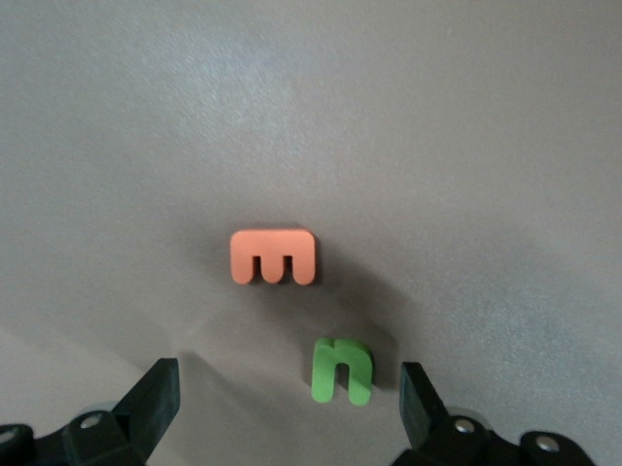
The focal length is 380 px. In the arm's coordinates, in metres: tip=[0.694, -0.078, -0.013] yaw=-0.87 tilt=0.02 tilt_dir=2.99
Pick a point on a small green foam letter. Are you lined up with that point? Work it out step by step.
Small green foam letter: at (324, 373)
Spot straight below the gripper: (290, 379)
Error right in the picture ≈ 0.015 m
Error up in the picture ≈ 0.010 m
Picture right, in the arm's axes = (cos(yaw), sin(yaw)) = (cos(-0.87), sin(-0.87)) = (0.645, -0.764)
Picture up, in the arm's axes = (-sin(yaw), cos(yaw)) = (0.764, 0.645)
Move = error right · picture right + error up · picture up = 0.015 · (0.645, -0.764) + 0.010 · (0.764, 0.645) = (0.017, -0.005) m
Target = tip + move = (0.694, -0.078) + (0.017, -0.005) = (0.711, -0.083) m
Distance to move = √(0.017² + (-0.005)²) = 0.018 m
Lined up (within 0.02 m)? 0.018 < 0.02, so yes
